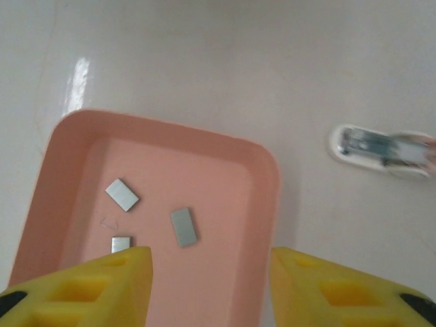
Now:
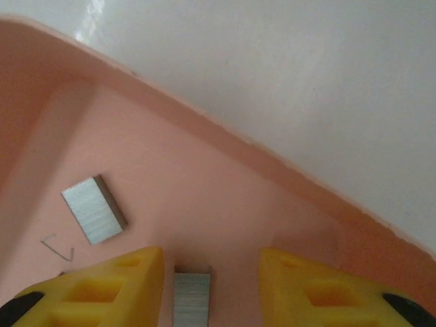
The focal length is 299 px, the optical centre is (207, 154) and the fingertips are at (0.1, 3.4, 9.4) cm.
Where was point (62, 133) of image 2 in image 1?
[99, 164]
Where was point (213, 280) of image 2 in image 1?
[193, 212]
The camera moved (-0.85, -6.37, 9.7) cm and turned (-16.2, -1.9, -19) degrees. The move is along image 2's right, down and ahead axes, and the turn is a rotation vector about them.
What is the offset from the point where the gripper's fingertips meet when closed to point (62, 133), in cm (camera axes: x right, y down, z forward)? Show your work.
Match in image 1: (99, 164)
Lens distortion: small
Corrected for the turn = (99, 164) rotated by (16.2, 1.9, 19) degrees = (122, 44)
Parallax in y = 44 - 133 = -89 px
Pixels from centre = 44 - 154 = -110 px
Depth = (focal length * move down - pixels from centre * move ahead) / parallax = (299 * (-6.37) - (-110) * 9.7) / (-89) = (-1904.63 - (-1067)) / (-89) = -837.63 / (-89) = 9.4 cm
Right of the camera = (x - centre x) * depth / focal length = (62 - 207) * 9.4 / 299 = -4.6 cm
Down from the camera = (y - centre y) * depth / focal length = (133 - 154) * 9.4 / 299 = -0.7 cm
From the fingertips = (right, down, depth) - fingertips = (-4.6, -0.7, 9.4) - (0.1, 3.4, 9.4) = (-4.7, -4.1, 0.0) cm
Between the fingers? no
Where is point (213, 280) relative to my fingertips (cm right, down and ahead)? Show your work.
Match in image 1: (193, 212)
Lens distortion: small
Corrected for the turn = (193, 212) rotated by (16.2, 1.9, 19) degrees = (199, 122)
Parallax in y = 122 - 280 = -158 px
Pixels from centre = 122 - 154 = -32 px
Depth = (focal length * move down - pixels from centre * move ahead) / parallax = (299 * (-6.37) - (-32) * 9.7) / (-158) = (-1904.63 - (-310.4)) / (-158) = -1594.23 / (-158) = 10.1 cm
Right of the camera = (x - centre x) * depth / focal length = (213 - 207) * 10.1 / 299 = 0.2 cm
Down from the camera = (y - centre y) * depth / focal length = (280 - 154) * 10.1 / 299 = 4.3 cm
From the fingertips = (right, down, depth) - fingertips = (0.2, 4.3, 10.1) - (0.1, 3.4, 9.4) = (0.1, 0.9, 0.7) cm
Between the fingers? maybe
